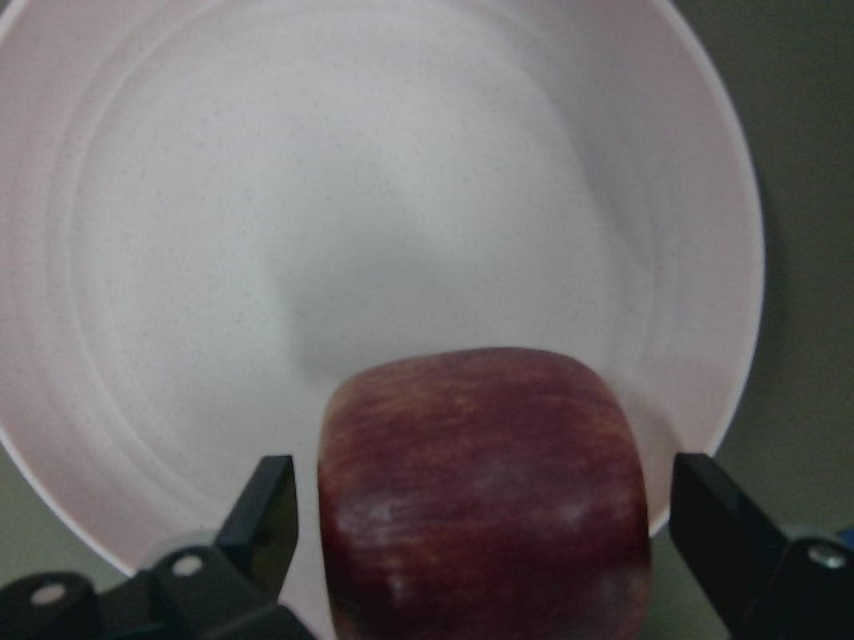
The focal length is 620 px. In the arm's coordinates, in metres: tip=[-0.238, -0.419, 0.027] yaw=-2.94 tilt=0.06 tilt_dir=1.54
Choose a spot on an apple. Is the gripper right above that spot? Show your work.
Apple: at (482, 480)
Going straight down, the gripper lands at: (482, 468)
Gap right in the picture ~ -0.002 m
Gap up in the picture ~ 0.022 m
Picture right, in the arm's axes = (cos(yaw), sin(yaw)) = (cos(-2.94), sin(-2.94)) = (-0.980, -0.200)
Picture up, in the arm's axes = (-sin(yaw), cos(yaw)) = (0.200, -0.980)
Move = gap right * picture right + gap up * picture up = -0.002 * (-0.980, -0.200) + 0.022 * (0.200, -0.980) = (0.006, -0.021) m
Goal = tip + move = (-0.238, -0.419) + (0.006, -0.021) = (-0.232, -0.440) m
Distance to move = sqrt(0.006**2 + (-0.021)**2) = 0.022 m
Lined up (within 0.02 m)? 0.022 >= 0.02, so no
